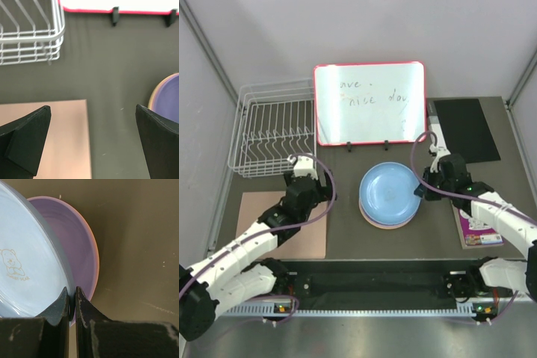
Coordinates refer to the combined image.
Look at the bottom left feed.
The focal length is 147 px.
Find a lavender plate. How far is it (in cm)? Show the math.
Location: (75, 242)
Opposite edges: (49, 196), (96, 281)
Apparent size = √((96 - 49)² + (281 - 196)²) = 97 px
Real size ≈ 13.8 cm
Depth = focal length × real size / apparent size = 147 × 13.8 / 97 = 20.9 cm
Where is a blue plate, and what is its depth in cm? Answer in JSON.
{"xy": [2, 253], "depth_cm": 17.8}
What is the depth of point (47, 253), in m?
0.142
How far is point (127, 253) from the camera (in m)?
0.202
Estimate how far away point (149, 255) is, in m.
0.192
